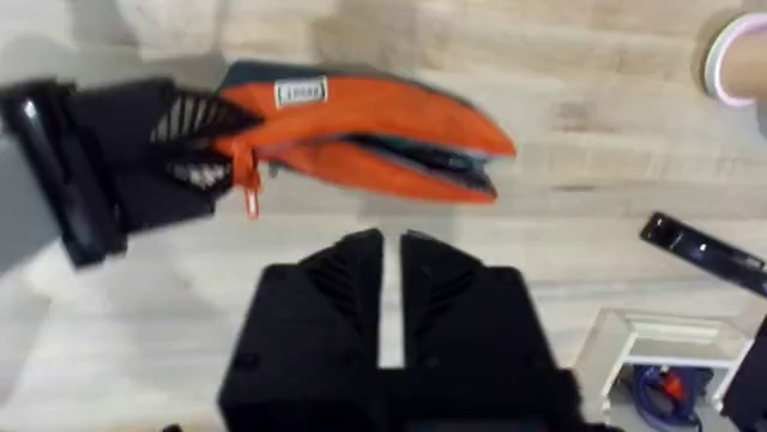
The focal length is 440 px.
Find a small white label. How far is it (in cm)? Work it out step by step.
Pixel: (305, 90)
Edges: (274, 94), (328, 87)
Span in the image = sqrt((328 - 274)**2 + (94 - 87)**2) = 54 px
True span ~ 3.8 cm
Depth = focal length * true span / span in the image = 440 * 3.8 / 54 = 31.0 cm
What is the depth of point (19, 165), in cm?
21.1
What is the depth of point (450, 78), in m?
0.370
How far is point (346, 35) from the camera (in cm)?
34.0
